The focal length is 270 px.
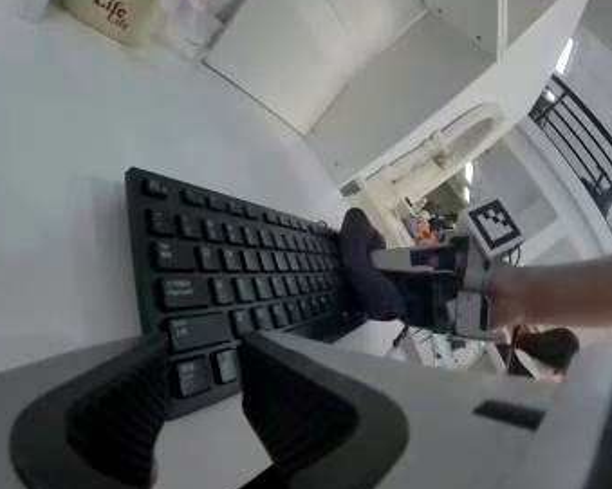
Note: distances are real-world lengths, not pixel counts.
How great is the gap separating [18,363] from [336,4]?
74.0 cm

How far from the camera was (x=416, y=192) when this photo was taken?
1.641 meters

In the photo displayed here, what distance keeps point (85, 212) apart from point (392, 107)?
0.735m

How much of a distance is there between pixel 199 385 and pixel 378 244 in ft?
0.995

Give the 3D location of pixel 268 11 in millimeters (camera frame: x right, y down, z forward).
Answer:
(-40, -451, 426)

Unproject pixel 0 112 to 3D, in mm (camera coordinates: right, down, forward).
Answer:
(-159, -70, 74)

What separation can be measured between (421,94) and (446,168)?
0.883 meters

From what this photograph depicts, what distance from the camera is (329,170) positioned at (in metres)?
0.744

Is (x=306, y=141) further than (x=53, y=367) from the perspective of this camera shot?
Yes

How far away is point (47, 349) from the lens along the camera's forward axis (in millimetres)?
69

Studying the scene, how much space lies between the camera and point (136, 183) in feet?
0.394

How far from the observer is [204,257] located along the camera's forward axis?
141 mm

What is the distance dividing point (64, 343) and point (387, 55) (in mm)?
878

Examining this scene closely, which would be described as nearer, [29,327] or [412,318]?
[29,327]

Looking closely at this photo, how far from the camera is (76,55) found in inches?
5.71

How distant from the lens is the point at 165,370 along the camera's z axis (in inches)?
3.97

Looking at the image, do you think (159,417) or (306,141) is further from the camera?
(306,141)

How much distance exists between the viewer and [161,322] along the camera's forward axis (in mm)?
106

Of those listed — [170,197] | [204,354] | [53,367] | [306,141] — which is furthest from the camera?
[306,141]

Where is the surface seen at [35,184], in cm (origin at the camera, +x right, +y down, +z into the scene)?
(-12.7, -2.6, 8.5)

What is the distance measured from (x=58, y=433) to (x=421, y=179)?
161.7 cm

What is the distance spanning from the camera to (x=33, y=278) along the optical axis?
0.239ft

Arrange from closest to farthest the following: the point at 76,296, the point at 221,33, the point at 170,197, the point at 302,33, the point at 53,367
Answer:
the point at 53,367 < the point at 76,296 < the point at 170,197 < the point at 221,33 < the point at 302,33
